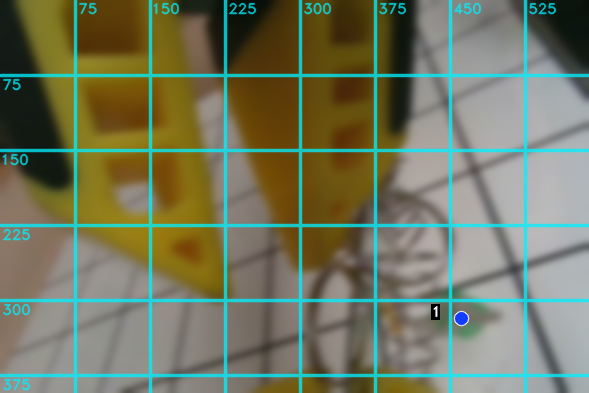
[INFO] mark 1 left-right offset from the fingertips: 7.1 cm right
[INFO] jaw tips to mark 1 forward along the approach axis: 13.9 cm
